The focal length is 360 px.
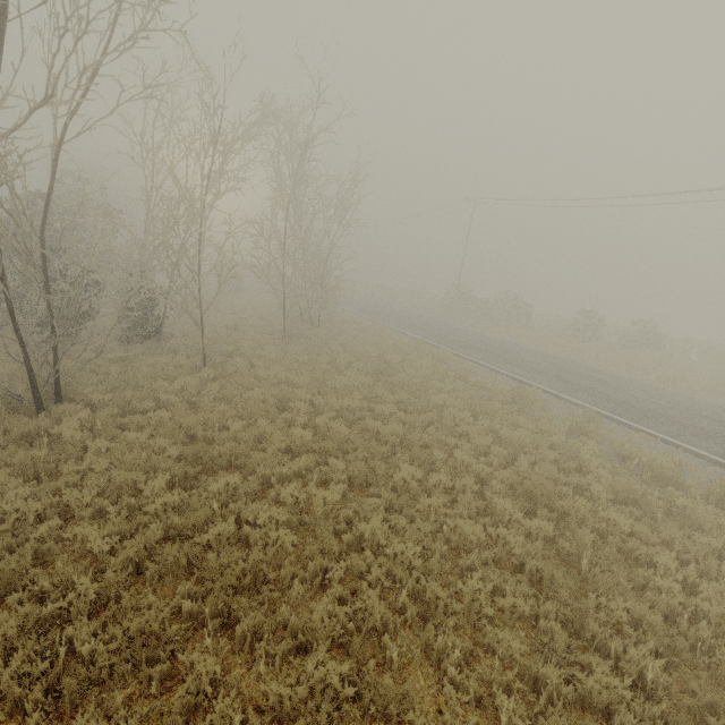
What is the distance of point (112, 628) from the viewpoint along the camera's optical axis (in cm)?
438

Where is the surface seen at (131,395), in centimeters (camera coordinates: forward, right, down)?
(1122, -713, 103)

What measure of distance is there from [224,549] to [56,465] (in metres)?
5.09

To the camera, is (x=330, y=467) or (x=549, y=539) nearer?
(x=549, y=539)

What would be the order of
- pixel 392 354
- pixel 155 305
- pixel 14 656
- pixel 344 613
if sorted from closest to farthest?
pixel 14 656 < pixel 344 613 < pixel 155 305 < pixel 392 354

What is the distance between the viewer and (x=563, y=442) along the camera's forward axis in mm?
10758

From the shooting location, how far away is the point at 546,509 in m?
7.79

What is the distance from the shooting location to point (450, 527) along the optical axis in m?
7.07

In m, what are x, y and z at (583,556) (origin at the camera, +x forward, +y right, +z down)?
(6.08, 3.71, 3.26)

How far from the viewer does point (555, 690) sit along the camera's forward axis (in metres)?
4.32

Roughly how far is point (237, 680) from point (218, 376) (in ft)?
32.3

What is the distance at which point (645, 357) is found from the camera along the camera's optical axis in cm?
2542

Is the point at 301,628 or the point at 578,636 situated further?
the point at 578,636

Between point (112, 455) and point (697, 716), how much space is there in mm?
10360

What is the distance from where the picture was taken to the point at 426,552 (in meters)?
5.97

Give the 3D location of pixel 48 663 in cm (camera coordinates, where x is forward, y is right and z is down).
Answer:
(392, -340, 326)

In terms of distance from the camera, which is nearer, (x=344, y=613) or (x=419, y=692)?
(x=419, y=692)

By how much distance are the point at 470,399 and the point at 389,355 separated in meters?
4.92

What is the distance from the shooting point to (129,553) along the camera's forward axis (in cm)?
516

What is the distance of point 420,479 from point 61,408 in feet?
30.1

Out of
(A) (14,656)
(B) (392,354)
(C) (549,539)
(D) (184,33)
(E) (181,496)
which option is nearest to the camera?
(A) (14,656)
